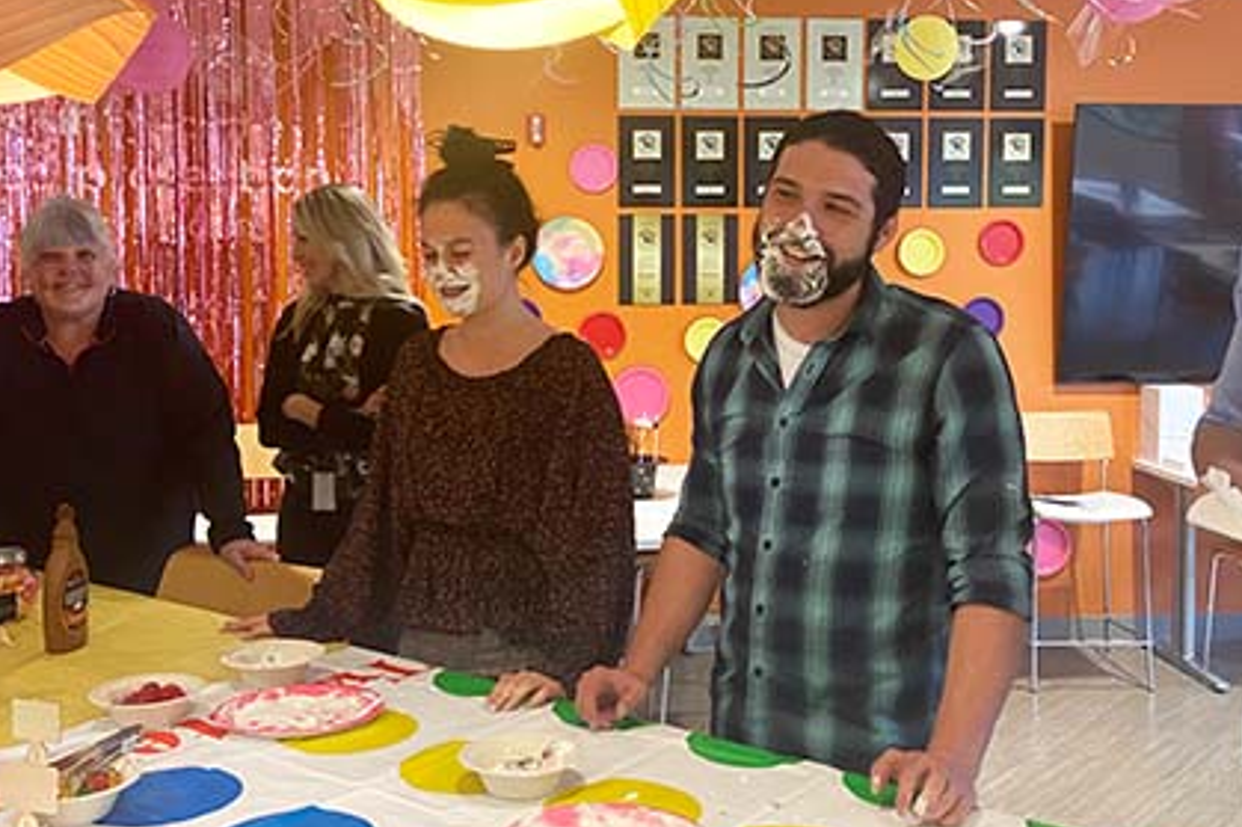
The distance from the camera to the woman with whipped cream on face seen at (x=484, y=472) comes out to 8 feet.
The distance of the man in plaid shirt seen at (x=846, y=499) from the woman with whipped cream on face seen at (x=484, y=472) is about 2 feet.
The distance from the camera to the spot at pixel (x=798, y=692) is 8 feet.
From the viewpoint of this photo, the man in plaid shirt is 7 feet away.
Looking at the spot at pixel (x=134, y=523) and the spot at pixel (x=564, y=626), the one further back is the spot at pixel (x=134, y=523).
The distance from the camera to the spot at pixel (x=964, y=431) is 7 feet.
